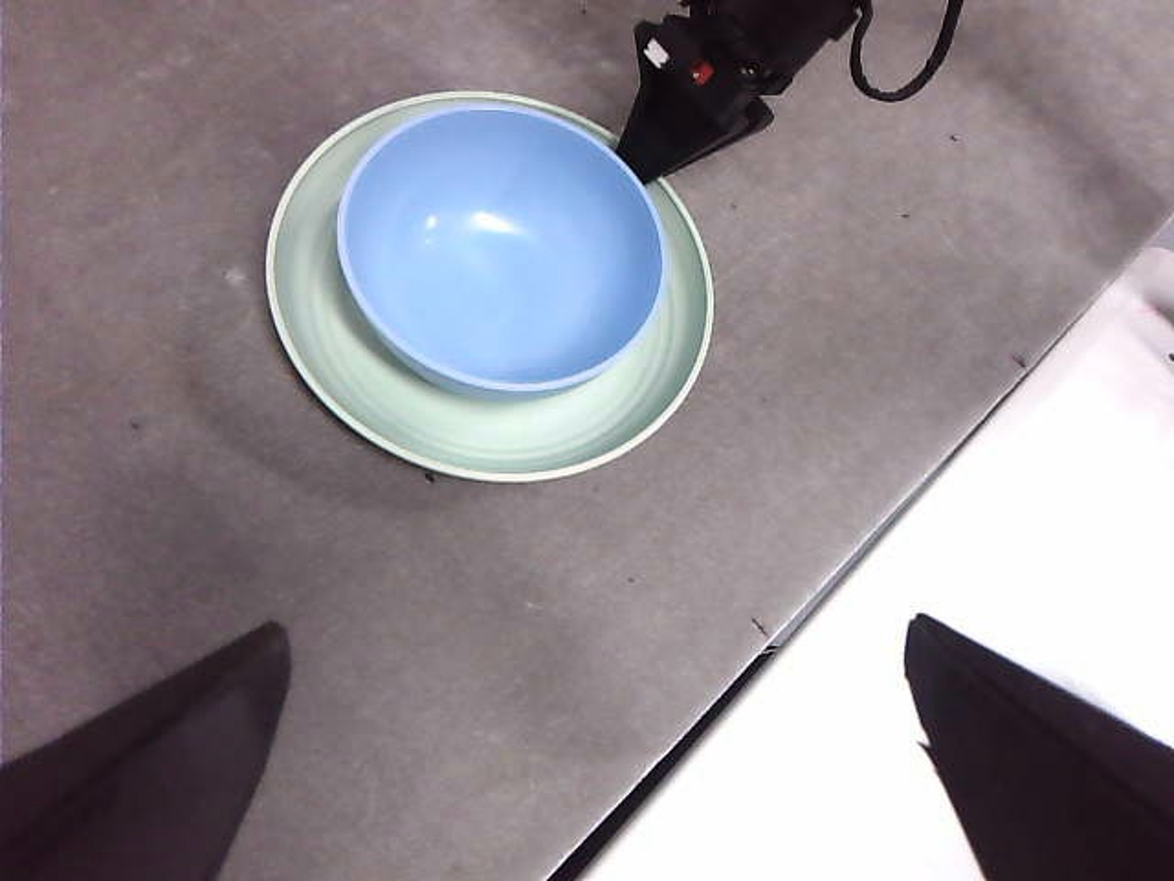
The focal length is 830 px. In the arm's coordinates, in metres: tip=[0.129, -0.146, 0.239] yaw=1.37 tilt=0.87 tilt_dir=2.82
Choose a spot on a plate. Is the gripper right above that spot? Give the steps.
Plate: pixel (481, 435)
Going straight down, the gripper lands at: (523, 803)
Gap right in the image ≈ -0.026 m
Gap up in the image ≈ 0.148 m
Image right, in the arm's axes = (cos(yaw), sin(yaw)) = (cos(1.37), sin(1.37)) = (0.199, 0.980)
Image up, in the arm's axes = (-sin(yaw), cos(yaw)) = (-0.980, 0.199)
Move = gap right * image right + gap up * image up = -0.026 * (0.199, 0.980) + 0.148 * (-0.980, 0.199) = (-0.150, 0.004) m
Target = tip + move = (0.129, -0.146) + (-0.150, 0.004) = (-0.021, -0.142) m
Distance to move = sqrt((-0.150)^2 + 0.004^2) = 0.150 m
Lined up (within 0.02 m)? 0.150 >= 0.02, so no
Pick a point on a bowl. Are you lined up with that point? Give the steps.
Bowl: pixel (499, 248)
Going straight down, the gripper lands at: (523, 803)
Gap right in the image ≈ -0.023 m
Gap up in the image ≈ 0.250 m
Image right, in the arm's axes = (cos(yaw), sin(yaw)) = (cos(1.37), sin(1.37)) = (0.199, 0.980)
Image up, in the arm's axes = (-sin(yaw), cos(yaw)) = (-0.980, 0.199)
Move = gap right * image right + gap up * image up = -0.023 * (0.199, 0.980) + 0.250 * (-0.980, 0.199) = (-0.250, 0.027) m
Target = tip + move = (0.129, -0.146) + (-0.250, 0.027) = (-0.121, -0.119) m
Distance to move = sqrt((-0.250)^2 + 0.027^2) = 0.251 m
Lined up (within 0.02 m)? 0.251 >= 0.02, so no
